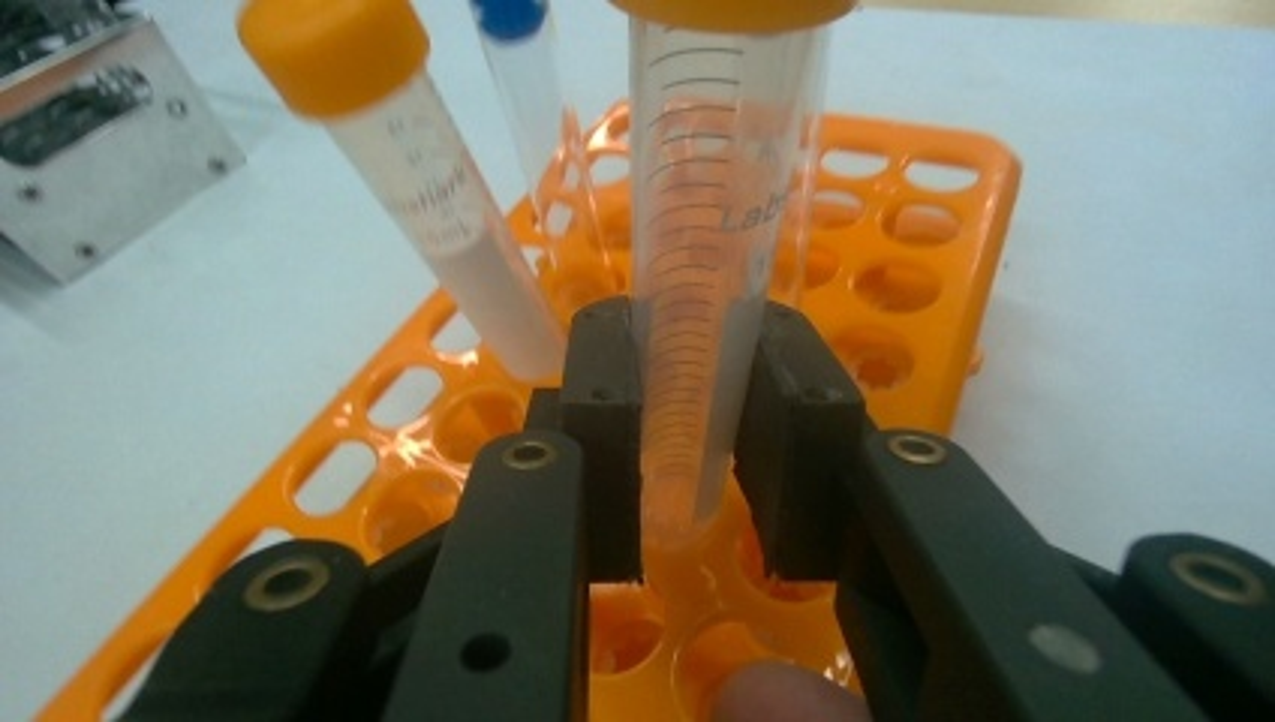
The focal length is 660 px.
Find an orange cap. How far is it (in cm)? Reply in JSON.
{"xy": [338, 52], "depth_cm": 7.7}
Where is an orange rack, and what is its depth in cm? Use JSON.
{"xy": [915, 185], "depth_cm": 16.5}
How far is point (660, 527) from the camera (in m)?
0.10
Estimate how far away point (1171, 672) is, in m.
0.06
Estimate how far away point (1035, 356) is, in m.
0.18
